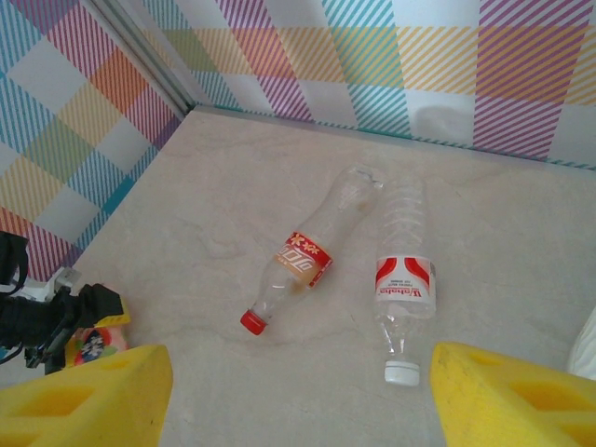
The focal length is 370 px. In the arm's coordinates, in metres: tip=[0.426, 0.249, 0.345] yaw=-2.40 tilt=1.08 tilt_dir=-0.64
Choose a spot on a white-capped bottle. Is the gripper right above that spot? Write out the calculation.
White-capped bottle: at (403, 279)
Spot straight below the gripper: (409, 439)
Error right in the picture ≈ 0.022 m
Error up in the picture ≈ 0.135 m
Picture right, in the arm's axes = (cos(yaw), sin(yaw)) = (cos(-2.40), sin(-2.40)) = (-0.737, -0.675)
Picture up, in the arm's axes = (-sin(yaw), cos(yaw)) = (0.675, -0.737)
Move = error right × picture right + error up × picture up = 0.022 × (-0.737, -0.675) + 0.135 × (0.675, -0.737) = (0.075, -0.114) m
Target = tip + move = (0.426, 0.249) + (0.075, -0.114) = (0.501, 0.135) m
Length of the move = √(0.075² + (-0.114)²) = 0.136 m
Lined up (within 0.02 m)? 0.136 ≥ 0.02, so no
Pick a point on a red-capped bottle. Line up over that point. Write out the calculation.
Red-capped bottle: at (303, 262)
Spot straight below the gripper: (409, 439)
Error right in the picture ≈ -0.085 m
Error up in the picture ≈ 0.180 m
Picture right, in the arm's axes = (cos(yaw), sin(yaw)) = (cos(-2.40), sin(-2.40)) = (-0.737, -0.675)
Picture up, in the arm's axes = (-sin(yaw), cos(yaw)) = (0.675, -0.737)
Move = error right × picture right + error up × picture up = -0.085 × (-0.737, -0.675) + 0.180 × (0.675, -0.737) = (0.184, -0.075) m
Target = tip + move = (0.426, 0.249) + (0.184, -0.075) = (0.610, 0.174) m
Length of the move = √(0.184² + (-0.075)²) = 0.199 m
Already lined up (within 0.02 m)? 0.199 ≥ 0.02, so no
